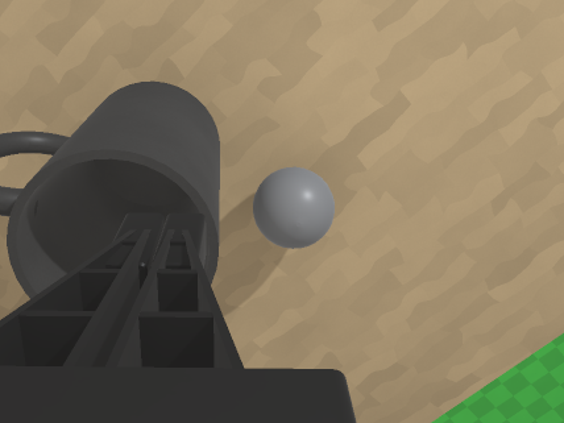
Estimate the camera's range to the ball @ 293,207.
25.9 centimetres

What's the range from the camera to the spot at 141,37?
25.8 centimetres

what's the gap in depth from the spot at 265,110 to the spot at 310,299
4.6 centimetres

